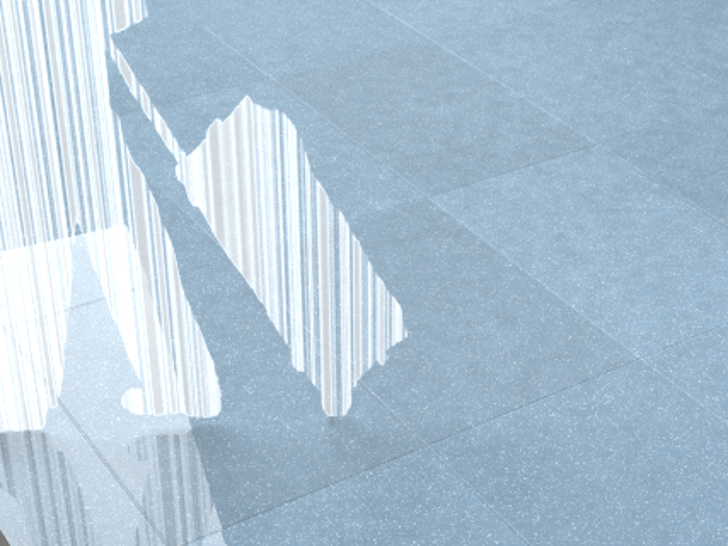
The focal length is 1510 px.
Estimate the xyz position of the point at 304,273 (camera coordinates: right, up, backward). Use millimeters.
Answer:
(-100, -2, -2572)

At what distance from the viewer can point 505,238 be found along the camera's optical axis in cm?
326

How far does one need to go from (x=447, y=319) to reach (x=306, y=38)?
4.64 ft

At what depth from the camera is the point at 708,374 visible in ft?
9.31

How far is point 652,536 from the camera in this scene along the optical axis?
2459 millimetres

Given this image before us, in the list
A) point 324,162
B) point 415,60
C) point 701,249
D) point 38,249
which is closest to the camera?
point 38,249

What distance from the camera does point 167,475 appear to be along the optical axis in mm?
2604

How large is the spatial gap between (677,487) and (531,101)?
151 cm

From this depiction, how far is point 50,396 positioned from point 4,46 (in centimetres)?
66

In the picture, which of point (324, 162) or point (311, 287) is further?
point (324, 162)

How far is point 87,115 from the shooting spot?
2392 millimetres

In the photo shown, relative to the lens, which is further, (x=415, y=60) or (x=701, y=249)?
(x=415, y=60)

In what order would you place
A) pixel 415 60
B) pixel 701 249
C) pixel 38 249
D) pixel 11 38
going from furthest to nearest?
pixel 415 60 > pixel 701 249 > pixel 38 249 > pixel 11 38

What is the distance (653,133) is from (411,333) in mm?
1055

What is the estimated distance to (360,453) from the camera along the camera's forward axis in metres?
2.65

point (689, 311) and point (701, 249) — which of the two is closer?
point (689, 311)

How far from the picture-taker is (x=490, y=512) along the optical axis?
2515 millimetres

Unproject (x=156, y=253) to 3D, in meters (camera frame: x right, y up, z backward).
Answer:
(-0.34, 0.03, -2.53)

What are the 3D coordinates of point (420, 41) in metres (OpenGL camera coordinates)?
(0.16, 0.63, -4.14)

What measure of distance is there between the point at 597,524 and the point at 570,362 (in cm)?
46

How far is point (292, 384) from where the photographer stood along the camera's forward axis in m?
2.82

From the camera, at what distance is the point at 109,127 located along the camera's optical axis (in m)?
2.41

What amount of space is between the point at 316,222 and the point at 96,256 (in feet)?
1.20
